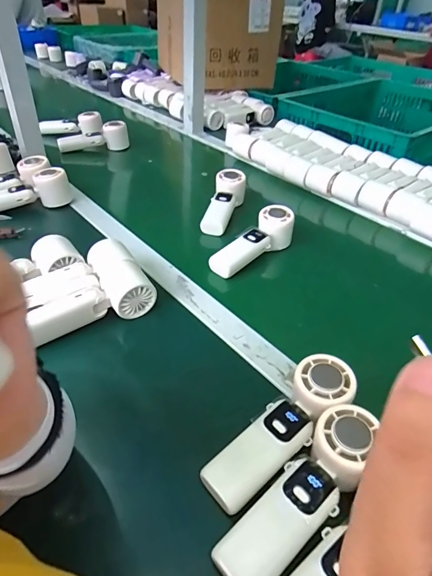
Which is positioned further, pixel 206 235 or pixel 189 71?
pixel 189 71

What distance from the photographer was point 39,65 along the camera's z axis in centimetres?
167.0

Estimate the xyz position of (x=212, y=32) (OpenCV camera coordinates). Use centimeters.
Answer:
(-1.0, -75.1, 112.1)

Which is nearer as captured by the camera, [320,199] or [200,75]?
[320,199]

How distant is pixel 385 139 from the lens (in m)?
1.022

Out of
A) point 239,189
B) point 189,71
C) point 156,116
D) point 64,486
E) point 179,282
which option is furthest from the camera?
point 156,116

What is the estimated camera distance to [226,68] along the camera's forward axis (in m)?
1.192

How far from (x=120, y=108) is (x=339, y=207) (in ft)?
3.156

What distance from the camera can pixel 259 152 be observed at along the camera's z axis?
88.5 cm

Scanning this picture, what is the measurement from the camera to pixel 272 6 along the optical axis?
3.615 ft

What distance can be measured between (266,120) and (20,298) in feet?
3.840

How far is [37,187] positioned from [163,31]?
93.4 centimetres

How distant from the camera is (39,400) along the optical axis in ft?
0.565

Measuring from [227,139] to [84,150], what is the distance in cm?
35.6

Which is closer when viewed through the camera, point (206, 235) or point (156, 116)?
point (206, 235)

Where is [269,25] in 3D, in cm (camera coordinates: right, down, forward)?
(16.2, -78.9, 114.6)

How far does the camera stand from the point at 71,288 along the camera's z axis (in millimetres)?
459

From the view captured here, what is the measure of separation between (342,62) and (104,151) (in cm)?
167.8

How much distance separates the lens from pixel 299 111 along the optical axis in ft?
3.891

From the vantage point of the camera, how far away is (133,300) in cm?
46.5

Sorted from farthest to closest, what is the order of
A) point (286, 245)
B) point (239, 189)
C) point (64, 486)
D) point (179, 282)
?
point (239, 189)
point (286, 245)
point (179, 282)
point (64, 486)

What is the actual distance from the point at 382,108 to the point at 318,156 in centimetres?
93.9

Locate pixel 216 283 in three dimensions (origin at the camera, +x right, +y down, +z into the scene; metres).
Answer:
(0.000, -0.006, 0.584)
